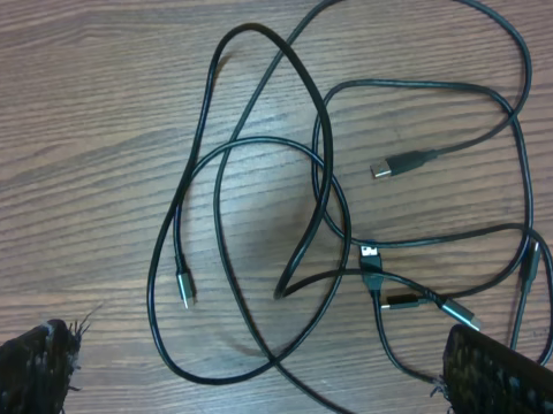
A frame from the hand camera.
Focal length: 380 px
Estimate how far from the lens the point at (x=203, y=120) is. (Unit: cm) 30 centimeters or so.
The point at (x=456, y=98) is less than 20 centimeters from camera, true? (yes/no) No.
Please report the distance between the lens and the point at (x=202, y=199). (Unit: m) Its depth is about 0.30 meters.
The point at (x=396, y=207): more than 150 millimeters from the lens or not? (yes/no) Yes.
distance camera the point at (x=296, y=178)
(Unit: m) It's about 0.30 meters away.
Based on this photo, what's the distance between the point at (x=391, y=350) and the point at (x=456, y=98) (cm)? The distance is about 21 centimeters.
